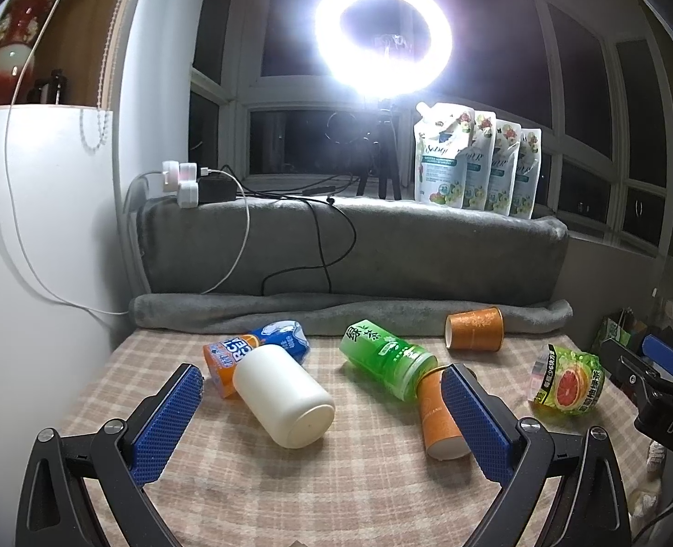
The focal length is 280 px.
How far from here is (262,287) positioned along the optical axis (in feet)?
1.482

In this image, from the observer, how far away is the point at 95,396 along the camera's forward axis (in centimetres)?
24.0

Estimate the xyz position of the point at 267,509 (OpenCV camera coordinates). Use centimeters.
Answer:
(-5.5, 19.7, 17.2)

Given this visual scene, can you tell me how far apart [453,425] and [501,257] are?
13.51 inches

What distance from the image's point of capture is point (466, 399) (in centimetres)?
8.5

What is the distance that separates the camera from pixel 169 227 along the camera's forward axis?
0.407 m

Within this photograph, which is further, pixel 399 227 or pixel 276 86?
pixel 276 86

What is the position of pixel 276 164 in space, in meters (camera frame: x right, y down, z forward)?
(-0.250, -0.466, 1.130)

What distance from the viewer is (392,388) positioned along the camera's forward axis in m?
0.297

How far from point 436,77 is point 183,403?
1.951ft

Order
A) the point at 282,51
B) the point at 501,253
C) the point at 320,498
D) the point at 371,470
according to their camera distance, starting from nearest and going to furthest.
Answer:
the point at 320,498 → the point at 371,470 → the point at 501,253 → the point at 282,51

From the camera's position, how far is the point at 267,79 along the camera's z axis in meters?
0.939

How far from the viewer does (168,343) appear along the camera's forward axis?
0.374 meters

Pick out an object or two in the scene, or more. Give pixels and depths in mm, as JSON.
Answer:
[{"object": "green tea bottle", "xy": [387, 359], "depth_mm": 307}, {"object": "orange-blue bottle", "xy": [224, 367], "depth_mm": 271}, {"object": "white cup", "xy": [284, 399], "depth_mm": 227}]

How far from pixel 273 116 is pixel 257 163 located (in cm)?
22.0

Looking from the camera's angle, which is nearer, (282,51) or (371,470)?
(371,470)

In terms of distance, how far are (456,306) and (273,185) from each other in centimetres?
92.8

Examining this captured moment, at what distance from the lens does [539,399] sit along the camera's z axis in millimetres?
259
